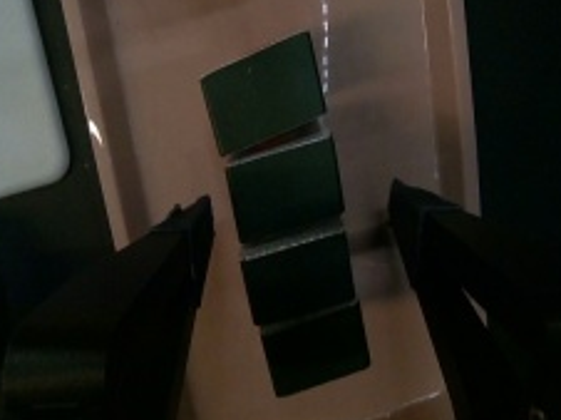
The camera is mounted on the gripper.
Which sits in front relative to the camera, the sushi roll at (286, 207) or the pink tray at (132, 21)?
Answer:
sushi roll
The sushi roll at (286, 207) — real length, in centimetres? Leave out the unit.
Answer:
3.7
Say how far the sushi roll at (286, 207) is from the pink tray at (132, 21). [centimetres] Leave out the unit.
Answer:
8.7
